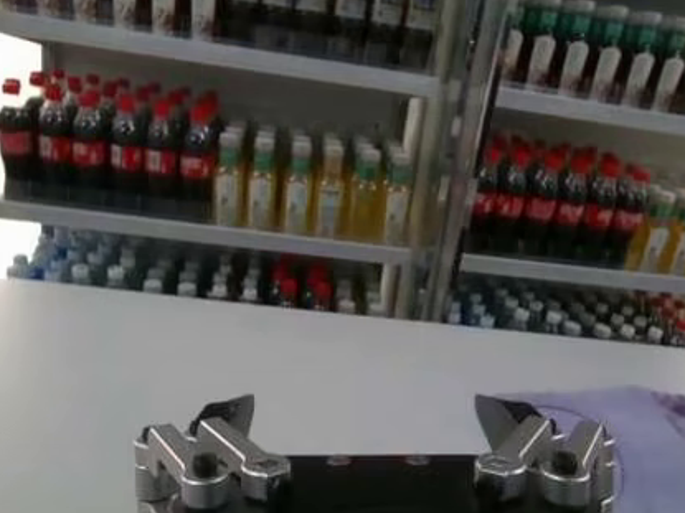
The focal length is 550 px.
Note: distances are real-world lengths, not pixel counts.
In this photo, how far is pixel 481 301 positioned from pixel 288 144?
625 millimetres

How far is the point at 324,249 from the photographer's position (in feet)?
3.879

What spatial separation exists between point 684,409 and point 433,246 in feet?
2.097

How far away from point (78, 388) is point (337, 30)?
0.903 metres

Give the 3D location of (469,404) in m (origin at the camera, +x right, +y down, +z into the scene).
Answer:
(0.122, 0.143, 0.521)

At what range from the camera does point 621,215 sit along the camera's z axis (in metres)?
1.248

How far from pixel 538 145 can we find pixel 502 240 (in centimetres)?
32.3

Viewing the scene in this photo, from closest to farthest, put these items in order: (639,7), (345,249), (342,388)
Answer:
(342,388) → (345,249) → (639,7)

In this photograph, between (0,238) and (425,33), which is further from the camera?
(0,238)

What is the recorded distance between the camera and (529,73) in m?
1.174

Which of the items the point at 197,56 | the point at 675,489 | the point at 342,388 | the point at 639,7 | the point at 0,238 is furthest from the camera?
the point at 0,238

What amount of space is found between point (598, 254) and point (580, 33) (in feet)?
1.607

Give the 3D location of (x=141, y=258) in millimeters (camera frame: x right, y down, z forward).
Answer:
(-487, 5, 1308)

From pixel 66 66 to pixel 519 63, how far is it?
3.582 feet

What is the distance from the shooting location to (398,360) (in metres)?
0.578

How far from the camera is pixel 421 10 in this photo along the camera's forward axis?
1.115 metres

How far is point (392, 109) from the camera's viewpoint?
148.6 cm

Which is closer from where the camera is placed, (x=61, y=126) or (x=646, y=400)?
(x=646, y=400)

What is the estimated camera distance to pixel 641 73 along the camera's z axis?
46.71 inches

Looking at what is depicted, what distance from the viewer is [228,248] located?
142.8 cm

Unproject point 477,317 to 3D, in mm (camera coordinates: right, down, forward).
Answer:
(324, 147, 1310)

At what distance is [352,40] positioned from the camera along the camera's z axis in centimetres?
112.3
